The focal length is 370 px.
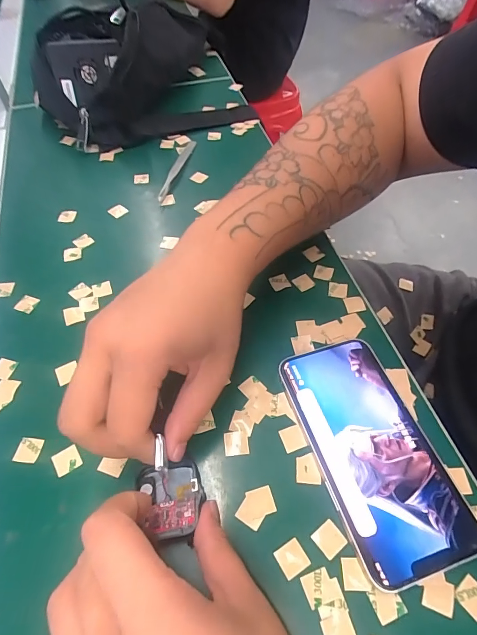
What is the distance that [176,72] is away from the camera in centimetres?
52.5

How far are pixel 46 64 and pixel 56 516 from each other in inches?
18.24

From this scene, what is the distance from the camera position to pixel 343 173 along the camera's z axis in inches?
10.91

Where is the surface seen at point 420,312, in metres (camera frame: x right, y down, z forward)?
(0.196, -0.005, 0.400)

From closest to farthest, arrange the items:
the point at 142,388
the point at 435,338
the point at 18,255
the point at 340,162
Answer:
the point at 142,388 → the point at 340,162 → the point at 18,255 → the point at 435,338

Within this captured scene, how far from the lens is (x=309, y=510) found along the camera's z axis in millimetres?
215

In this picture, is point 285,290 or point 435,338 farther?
point 435,338

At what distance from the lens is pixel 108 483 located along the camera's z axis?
8.89 inches

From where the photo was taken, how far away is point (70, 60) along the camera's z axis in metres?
0.418

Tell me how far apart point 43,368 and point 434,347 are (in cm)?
37.3

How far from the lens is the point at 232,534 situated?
0.207 m

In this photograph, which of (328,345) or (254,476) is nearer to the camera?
(254,476)

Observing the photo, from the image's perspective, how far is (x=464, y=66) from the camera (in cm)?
25.6

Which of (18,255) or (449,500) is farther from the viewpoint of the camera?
(18,255)

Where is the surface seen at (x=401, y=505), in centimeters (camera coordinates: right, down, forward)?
(9.3, 10.7, 20.8)

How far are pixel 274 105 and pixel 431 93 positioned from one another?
104.2 centimetres

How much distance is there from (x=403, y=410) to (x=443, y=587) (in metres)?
0.096

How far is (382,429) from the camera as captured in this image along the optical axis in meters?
0.234

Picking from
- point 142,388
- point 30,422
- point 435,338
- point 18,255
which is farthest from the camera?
point 435,338

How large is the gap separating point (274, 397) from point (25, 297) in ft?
0.728

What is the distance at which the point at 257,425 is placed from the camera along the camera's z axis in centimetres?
24.6

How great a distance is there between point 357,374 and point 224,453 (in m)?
0.106

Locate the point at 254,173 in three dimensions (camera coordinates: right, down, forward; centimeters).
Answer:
(1.2, -10.2, 26.8)
